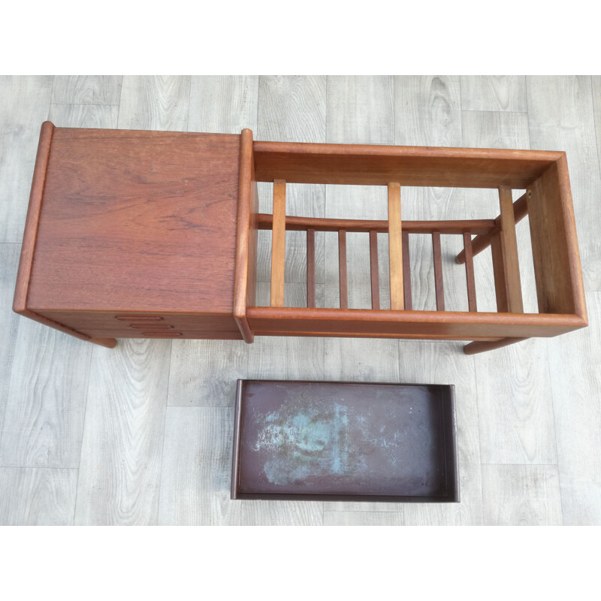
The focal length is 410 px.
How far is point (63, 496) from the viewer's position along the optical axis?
130 centimetres

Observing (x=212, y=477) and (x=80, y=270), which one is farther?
(x=212, y=477)

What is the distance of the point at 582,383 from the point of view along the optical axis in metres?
1.41

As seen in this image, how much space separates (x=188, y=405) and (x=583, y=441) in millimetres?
1335

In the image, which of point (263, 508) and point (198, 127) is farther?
point (198, 127)

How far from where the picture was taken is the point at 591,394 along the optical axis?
55.4 inches

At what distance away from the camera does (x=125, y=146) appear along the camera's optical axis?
919mm

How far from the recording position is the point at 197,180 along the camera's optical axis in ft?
2.99

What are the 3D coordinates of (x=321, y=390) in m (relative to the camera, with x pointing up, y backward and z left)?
(-0.29, -1.30, -0.07)

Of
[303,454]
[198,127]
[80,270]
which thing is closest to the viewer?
[80,270]

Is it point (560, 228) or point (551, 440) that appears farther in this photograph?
point (551, 440)

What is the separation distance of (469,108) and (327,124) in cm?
57

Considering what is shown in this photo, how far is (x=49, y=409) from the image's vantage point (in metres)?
1.35

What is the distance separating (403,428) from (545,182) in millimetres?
792

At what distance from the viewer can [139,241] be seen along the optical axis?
877 millimetres

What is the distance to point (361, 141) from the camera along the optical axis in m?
1.59

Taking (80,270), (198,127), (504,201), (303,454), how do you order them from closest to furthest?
(80,270) < (504,201) < (303,454) < (198,127)

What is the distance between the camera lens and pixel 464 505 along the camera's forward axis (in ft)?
4.35

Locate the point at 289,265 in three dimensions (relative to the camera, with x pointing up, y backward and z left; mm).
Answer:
(126, -1469, 39)

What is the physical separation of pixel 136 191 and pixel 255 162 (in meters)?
0.28

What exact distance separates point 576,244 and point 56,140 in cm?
118

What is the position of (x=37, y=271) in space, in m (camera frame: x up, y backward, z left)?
(0.06, -0.86, 0.55)

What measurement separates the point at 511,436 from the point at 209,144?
4.28 feet
